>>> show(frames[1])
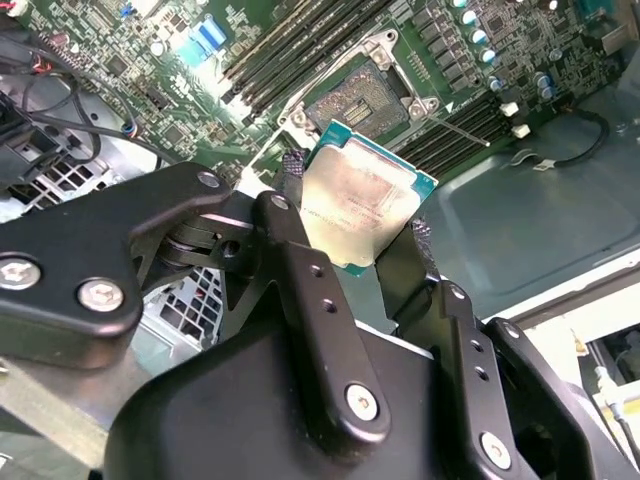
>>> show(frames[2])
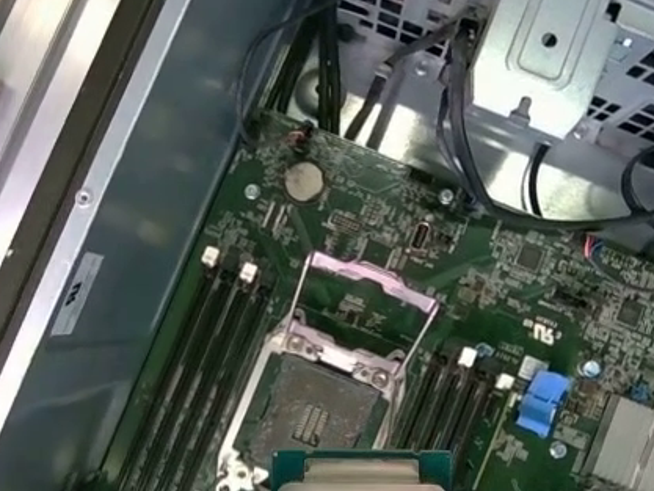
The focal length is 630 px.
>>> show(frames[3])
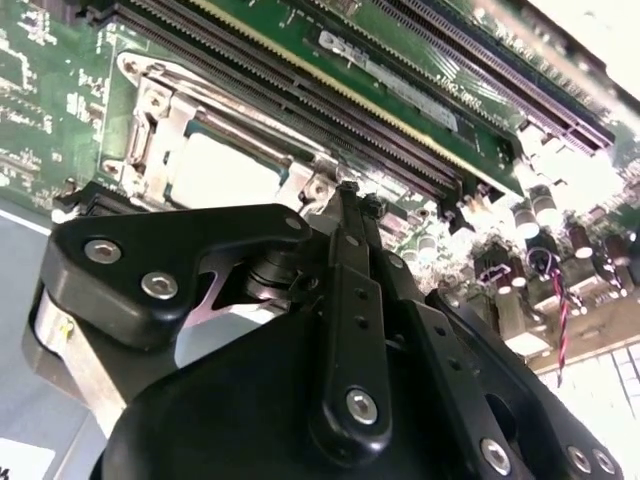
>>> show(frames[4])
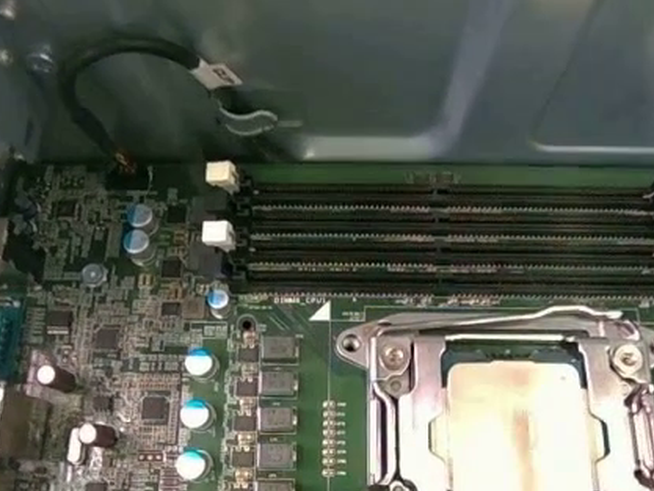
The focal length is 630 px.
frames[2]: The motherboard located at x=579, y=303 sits 12.3 inches from the camera.
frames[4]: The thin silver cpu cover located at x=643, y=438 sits 6.9 inches from the camera.
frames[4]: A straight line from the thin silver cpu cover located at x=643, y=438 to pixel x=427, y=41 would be 5.0 inches long.
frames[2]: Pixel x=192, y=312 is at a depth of 12.5 inches.
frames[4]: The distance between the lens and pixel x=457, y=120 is 7.7 inches.
